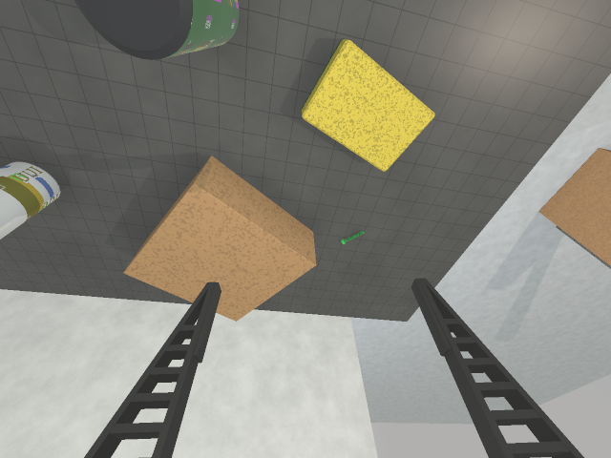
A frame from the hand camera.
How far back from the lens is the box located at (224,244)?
The box located at (224,244) sits about 29.0 centimeters away.

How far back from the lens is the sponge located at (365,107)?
The sponge located at (365,107) sits about 23.8 centimeters away.

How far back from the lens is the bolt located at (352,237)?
The bolt located at (352,237) sits about 37.3 centimeters away.

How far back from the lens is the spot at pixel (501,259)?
The spot at pixel (501,259) sits about 170.4 centimeters away.

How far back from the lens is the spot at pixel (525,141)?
The spot at pixel (525,141) sits about 29.5 centimeters away.

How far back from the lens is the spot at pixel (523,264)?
The spot at pixel (523,264) sits about 174.9 centimeters away.

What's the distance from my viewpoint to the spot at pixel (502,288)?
Estimated at 191.6 centimeters.

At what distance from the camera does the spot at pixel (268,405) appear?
About 64.5 centimeters.

